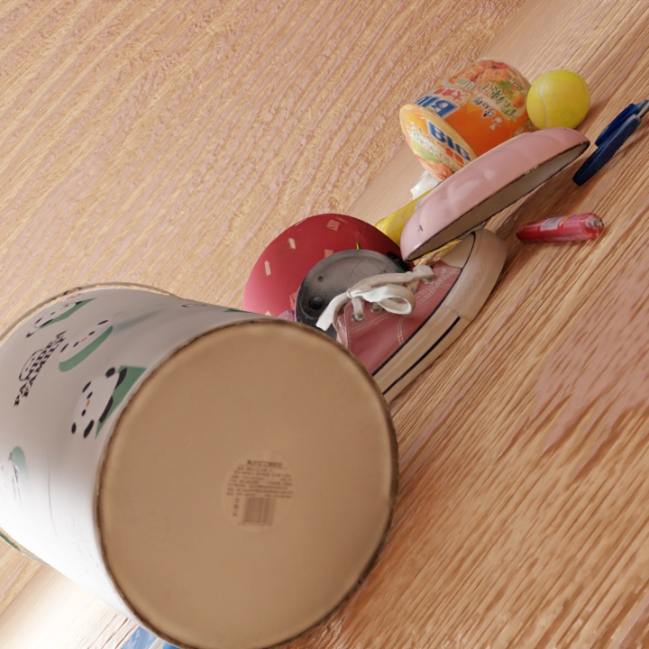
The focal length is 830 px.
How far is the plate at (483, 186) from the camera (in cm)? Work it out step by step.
Edges: (400, 251), (581, 133)
Physical size ~ 19.5 cm
Apparent size = sqrt((581 - 400)**2 + (251 - 133)**2) = 216 px
Distance from the camera = focal length * physical size / apparent size = 830 * 19.5 / 216 = 74.9 cm
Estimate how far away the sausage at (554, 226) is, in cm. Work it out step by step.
Edges: (516, 235), (603, 224)
Physical size ~ 6.8 cm
Apparent size = sqrt((603 - 516)**2 + (235 - 224)**2) = 88 px
Distance from the camera = focal length * physical size / apparent size = 830 * 6.8 / 88 = 64.1 cm
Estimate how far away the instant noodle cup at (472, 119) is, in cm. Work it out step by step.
Edges: (410, 149), (529, 82)
Physical size ~ 15.6 cm
Apparent size = sqrt((529 - 410)**2 + (149 - 82)**2) = 137 px
Distance from the camera = focal length * physical size / apparent size = 830 * 15.6 / 137 = 94.5 cm
